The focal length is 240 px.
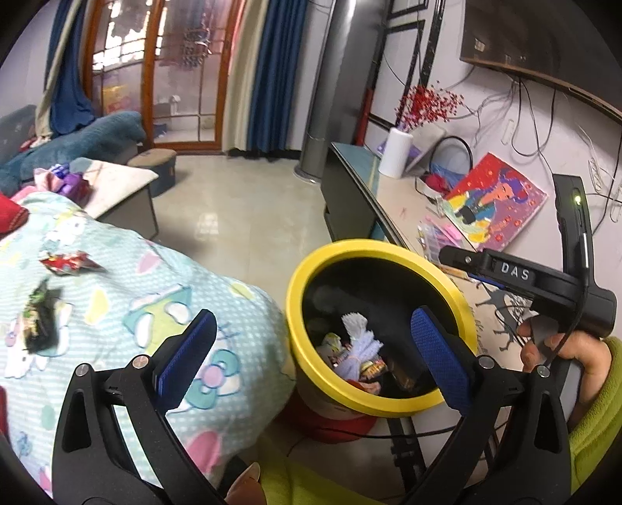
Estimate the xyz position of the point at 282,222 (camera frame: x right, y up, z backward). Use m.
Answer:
(-0.153, 0.134, -1.286)

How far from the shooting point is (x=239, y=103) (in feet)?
5.12

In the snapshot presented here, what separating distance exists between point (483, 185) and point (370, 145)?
110.7 cm

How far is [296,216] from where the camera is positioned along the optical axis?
1.35 meters

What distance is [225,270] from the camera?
95.5 cm

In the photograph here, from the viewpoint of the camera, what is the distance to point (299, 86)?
1.62 m

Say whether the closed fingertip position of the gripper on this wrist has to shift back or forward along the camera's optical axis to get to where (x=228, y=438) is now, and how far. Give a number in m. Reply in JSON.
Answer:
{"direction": "back", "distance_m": 0.021}

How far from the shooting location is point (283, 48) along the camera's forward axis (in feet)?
4.29

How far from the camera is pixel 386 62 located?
125.8cm

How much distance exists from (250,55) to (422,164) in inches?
56.74

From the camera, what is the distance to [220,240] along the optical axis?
3.576 ft

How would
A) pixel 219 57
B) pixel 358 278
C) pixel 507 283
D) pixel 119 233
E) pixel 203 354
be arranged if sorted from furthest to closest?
pixel 219 57 → pixel 358 278 → pixel 119 233 → pixel 507 283 → pixel 203 354

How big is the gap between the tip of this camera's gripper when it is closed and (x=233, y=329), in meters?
0.08

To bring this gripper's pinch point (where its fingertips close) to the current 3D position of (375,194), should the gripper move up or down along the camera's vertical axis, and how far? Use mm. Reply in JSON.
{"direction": "up", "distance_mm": 206}

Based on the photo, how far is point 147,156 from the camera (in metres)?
1.21

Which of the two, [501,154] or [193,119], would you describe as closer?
[501,154]

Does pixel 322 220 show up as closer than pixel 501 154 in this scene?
No

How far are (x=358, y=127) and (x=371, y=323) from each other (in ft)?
5.22

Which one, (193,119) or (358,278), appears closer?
(358,278)

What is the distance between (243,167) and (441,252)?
1.82 metres

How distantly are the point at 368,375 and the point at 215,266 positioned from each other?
771 mm

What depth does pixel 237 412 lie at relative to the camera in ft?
0.41

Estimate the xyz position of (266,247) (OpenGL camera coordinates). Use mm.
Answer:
(-206, 2, -1114)

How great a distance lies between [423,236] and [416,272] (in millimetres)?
241

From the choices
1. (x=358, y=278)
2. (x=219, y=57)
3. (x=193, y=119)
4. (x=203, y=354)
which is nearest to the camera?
(x=203, y=354)

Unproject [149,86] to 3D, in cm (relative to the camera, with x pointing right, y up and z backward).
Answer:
(-146.5, 146.8, -143.1)

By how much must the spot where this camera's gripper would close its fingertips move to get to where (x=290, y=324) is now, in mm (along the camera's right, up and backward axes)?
(-21, -46, -112)
